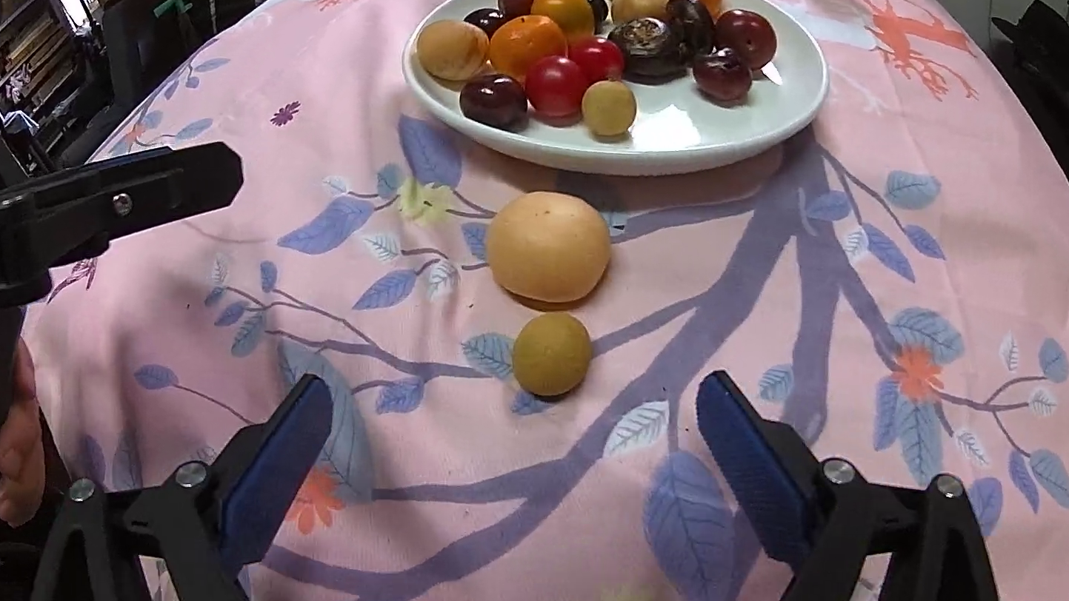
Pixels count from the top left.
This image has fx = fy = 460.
Query: Going by the picture alone, is the large pale orange fruit seen at 548,246 up or down from the small yellow-green fruit seen at 552,354? One word.
Result: up
Query: Is the small yellow-green fruit seen at 552,354 thinner than 1.5 inches across? Yes or no?
Result: yes
